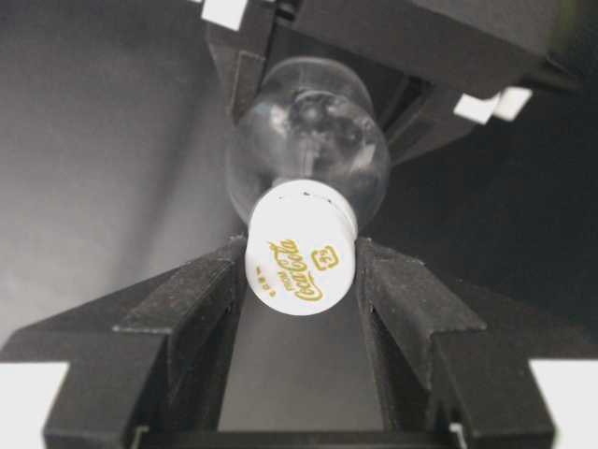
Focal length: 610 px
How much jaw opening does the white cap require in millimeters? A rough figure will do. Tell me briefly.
The width of the white cap is 27 mm.
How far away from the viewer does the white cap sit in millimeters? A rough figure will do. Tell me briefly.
The white cap has a depth from the camera of 151 mm.
